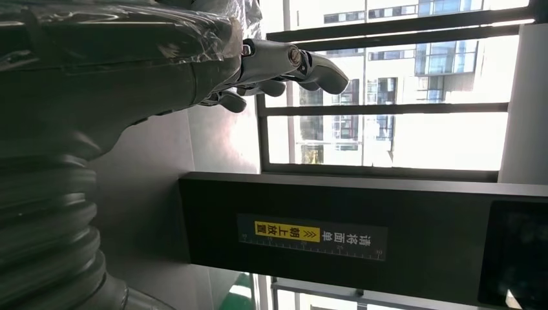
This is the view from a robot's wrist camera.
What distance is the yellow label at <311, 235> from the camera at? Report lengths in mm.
367 mm.
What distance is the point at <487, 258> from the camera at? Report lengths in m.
0.309 m.
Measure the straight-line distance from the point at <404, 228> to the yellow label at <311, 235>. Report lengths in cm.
11.5 cm.
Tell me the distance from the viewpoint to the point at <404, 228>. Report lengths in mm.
329 mm.
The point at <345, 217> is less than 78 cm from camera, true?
Yes.
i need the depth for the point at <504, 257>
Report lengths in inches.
12.0 in.
